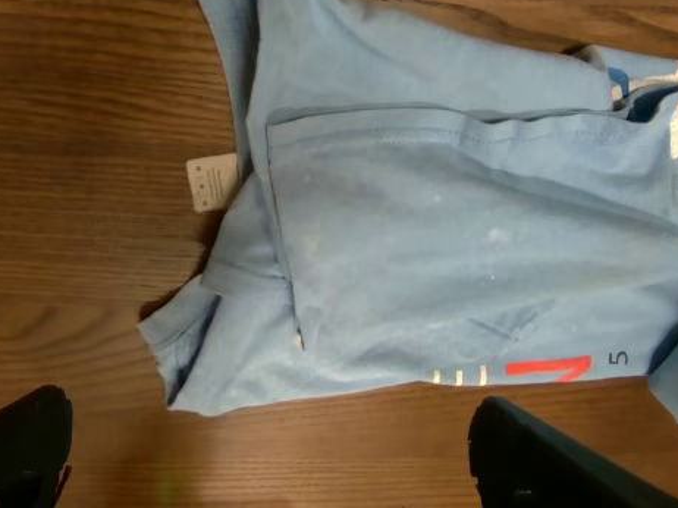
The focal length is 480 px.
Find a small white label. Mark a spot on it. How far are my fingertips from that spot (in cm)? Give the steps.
Where the fingertips would meet: pixel (269, 414), depth ≈ 9.5 cm
Small white label: pixel (212, 181), depth ≈ 22.6 cm
Ahead = object depth - fingertip depth = 22.6 - 9.5 = 13.1 cm
Right of the fingertips ≈ -2.9 cm
Down from the fingertips ≈ -6.4 cm
Straight-line distance = √(ahead² + right² + down²) = √(13.1² + (-2.9)² + (-6.4)²) = 14.9 cm
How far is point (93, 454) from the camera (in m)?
0.30
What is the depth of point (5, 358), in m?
0.26
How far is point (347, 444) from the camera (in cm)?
32.0
